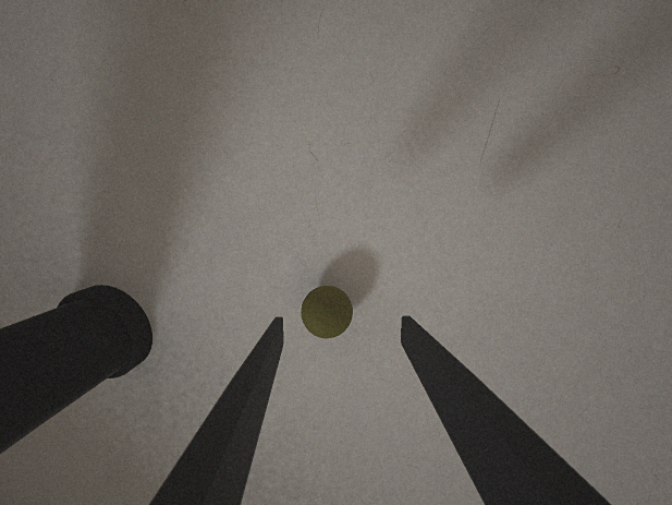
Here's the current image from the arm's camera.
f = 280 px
The distance from the camera to pixel [598, 158] is 7.2 in.
Comparing the ball near [327, 312] and pixel [48, 146], the more distant object is pixel [48, 146].
In camera coordinates, pixel [597, 94] has a depth of 7.0 in.
A straight line from pixel [598, 158] to the ball near [327, 312] would be 8.0 in long.
